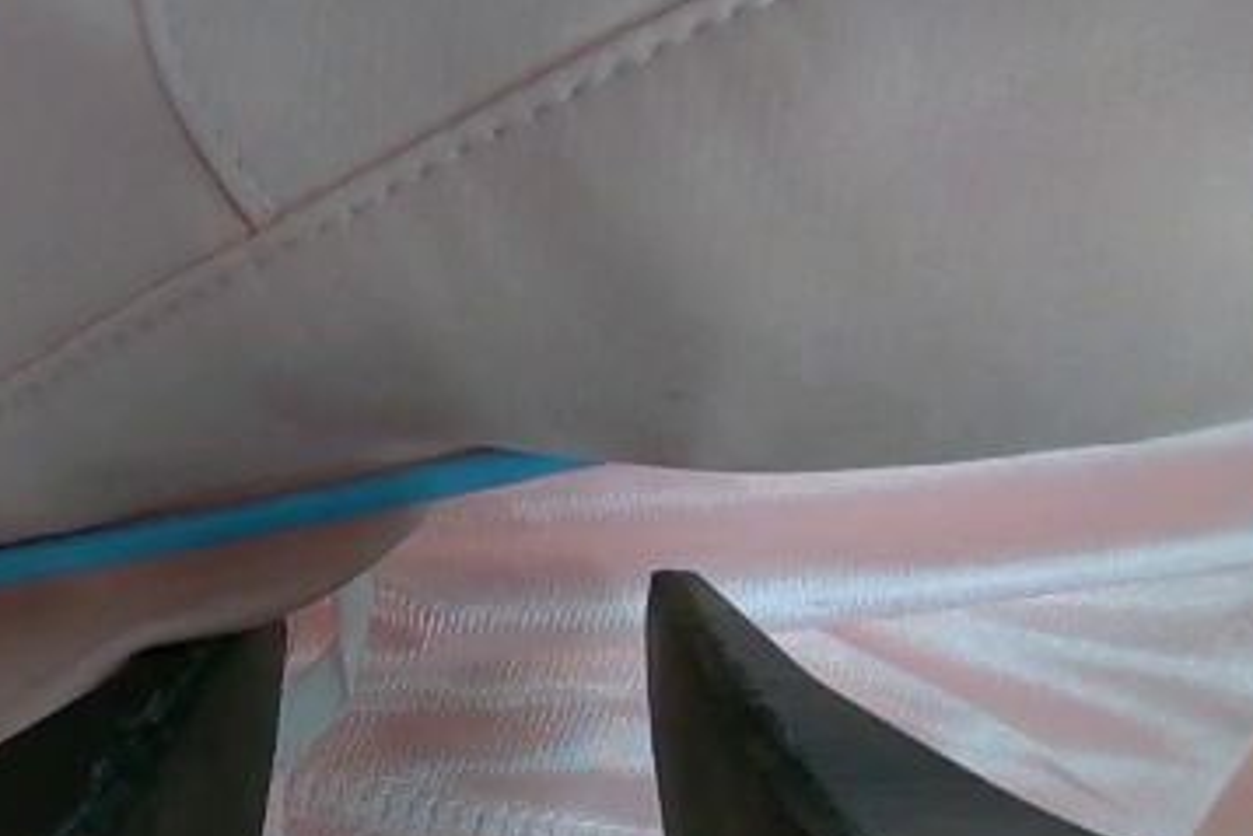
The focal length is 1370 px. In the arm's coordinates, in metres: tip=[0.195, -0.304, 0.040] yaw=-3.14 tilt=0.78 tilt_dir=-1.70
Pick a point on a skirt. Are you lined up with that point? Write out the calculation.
Skirt: pixel (747, 194)
Where the gripper would land if lowered vertically: (448, 586)
Error right in the image ≈ 0.013 m
Error up in the image ≈ 0.041 m
Image right, in the arm's axes = (cos(yaw), sin(yaw)) = (cos(-3.14), sin(-3.14)) = (-1.000, -0.002)
Image up, in the arm's axes = (-sin(yaw), cos(yaw)) = (0.002, -1.000)
Move = error right · image right + error up · image up = 0.013 · (-1.000, -0.002) + 0.041 · (0.002, -1.000) = (-0.013, -0.041) m
Goal = tip + move = (0.195, -0.304) + (-0.013, -0.041) = (0.182, -0.345) m
Length of the move = √((-0.013)² + (-0.041)²) = 0.043 m
Lined up (within 0.02 m)? 0.043 ≥ 0.02, so no
